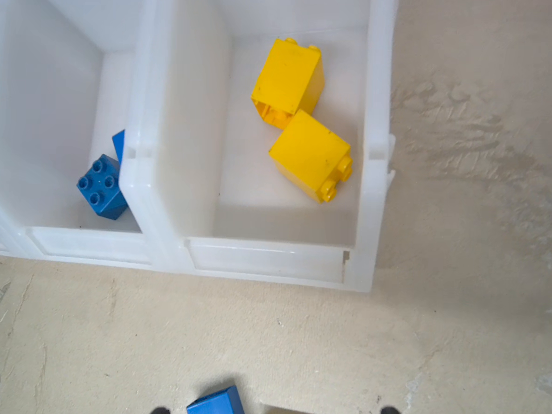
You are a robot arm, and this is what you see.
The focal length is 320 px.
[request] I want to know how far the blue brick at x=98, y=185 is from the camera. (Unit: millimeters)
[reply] 236 millimeters
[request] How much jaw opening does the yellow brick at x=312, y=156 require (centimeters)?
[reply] 4.7 centimeters
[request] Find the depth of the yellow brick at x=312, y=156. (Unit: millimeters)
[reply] 186 millimeters
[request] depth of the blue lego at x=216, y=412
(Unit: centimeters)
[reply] 20.7 centimeters
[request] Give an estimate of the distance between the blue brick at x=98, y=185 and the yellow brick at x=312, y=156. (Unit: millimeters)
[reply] 162 millimeters
